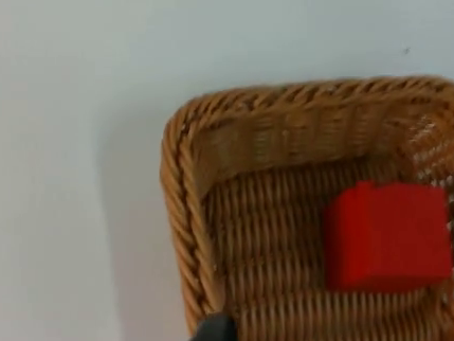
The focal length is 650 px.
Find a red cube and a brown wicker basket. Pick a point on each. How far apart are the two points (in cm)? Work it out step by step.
Red cube: at (387, 236), depth ≈ 32.6 cm
Brown wicker basket: at (258, 157), depth ≈ 36.6 cm
Gap across the image ≈ 7.6 cm
Depth gap = 36.6 - 32.6 = 4.0 cm
Total distance = √(gap across the image² + depth gap²) = √(7.6² + 4.0²) = 8.6 cm
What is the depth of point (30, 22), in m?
0.377
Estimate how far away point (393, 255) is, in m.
0.324
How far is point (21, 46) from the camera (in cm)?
37.2
